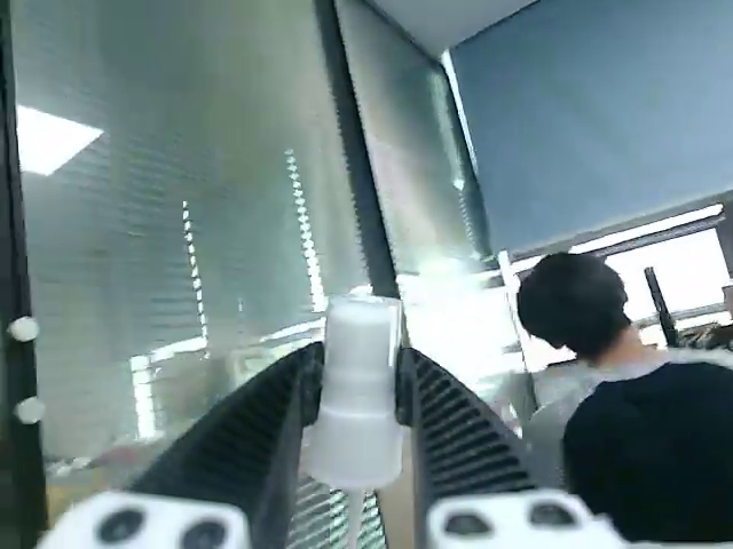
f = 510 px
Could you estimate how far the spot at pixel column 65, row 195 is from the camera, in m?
~0.75m
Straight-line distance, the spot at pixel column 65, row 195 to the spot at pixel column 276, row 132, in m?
~0.55m
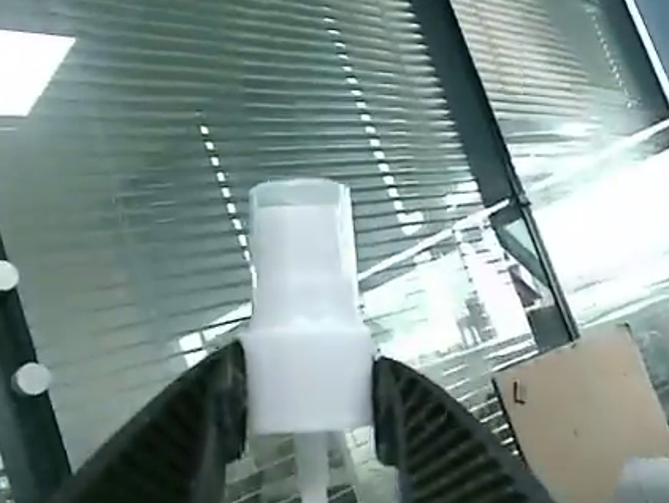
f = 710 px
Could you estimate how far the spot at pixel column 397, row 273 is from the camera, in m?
~1.07m
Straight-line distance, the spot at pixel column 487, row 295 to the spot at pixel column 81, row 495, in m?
~1.12m
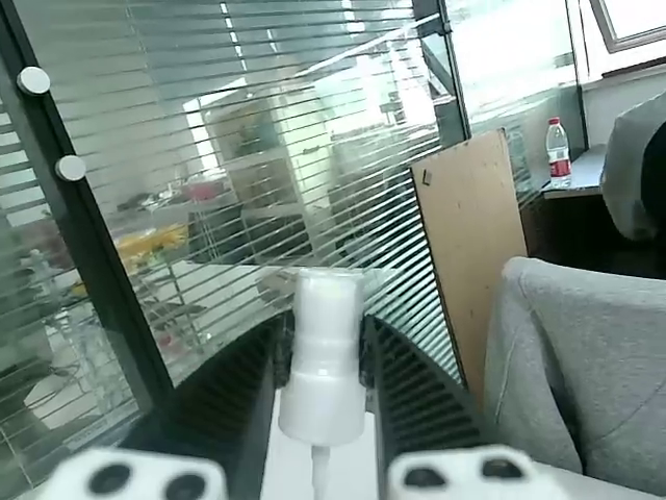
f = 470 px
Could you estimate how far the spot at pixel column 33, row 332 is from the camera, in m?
~0.57m
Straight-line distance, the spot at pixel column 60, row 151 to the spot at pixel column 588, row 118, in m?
~1.74m
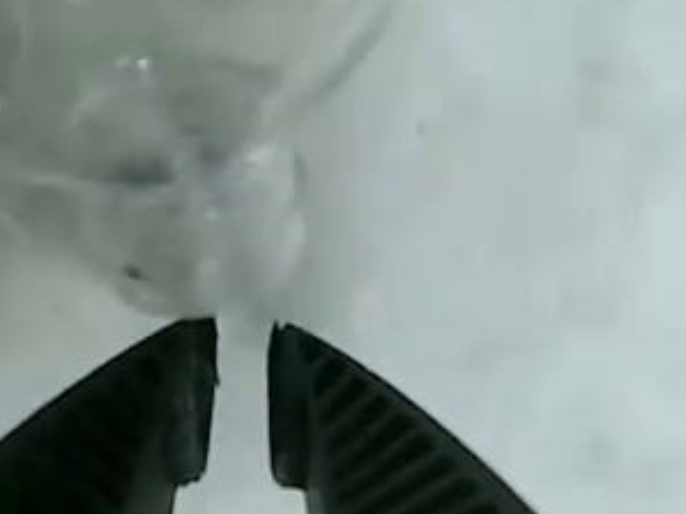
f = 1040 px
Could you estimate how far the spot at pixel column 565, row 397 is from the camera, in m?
~0.13m
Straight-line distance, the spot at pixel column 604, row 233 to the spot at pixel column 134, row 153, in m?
~0.05m
